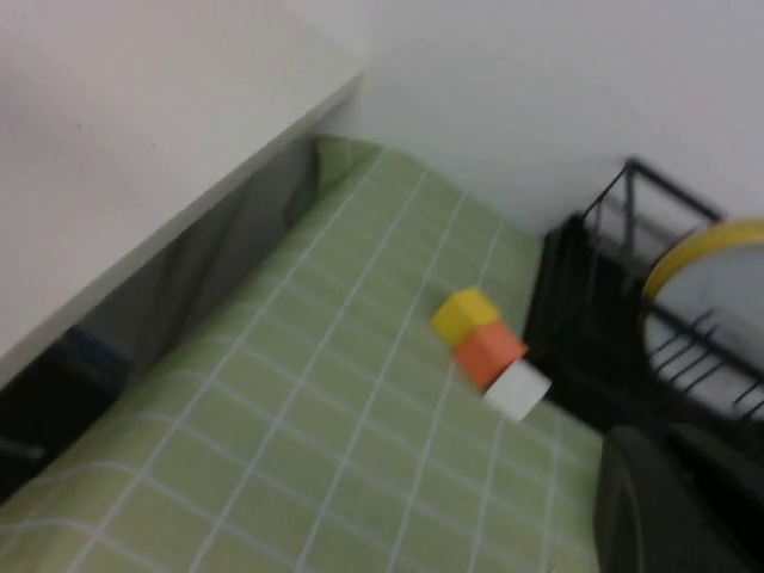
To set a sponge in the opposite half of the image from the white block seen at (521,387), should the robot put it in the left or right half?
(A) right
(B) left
B
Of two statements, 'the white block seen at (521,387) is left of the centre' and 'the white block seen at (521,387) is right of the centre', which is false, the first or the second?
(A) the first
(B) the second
A
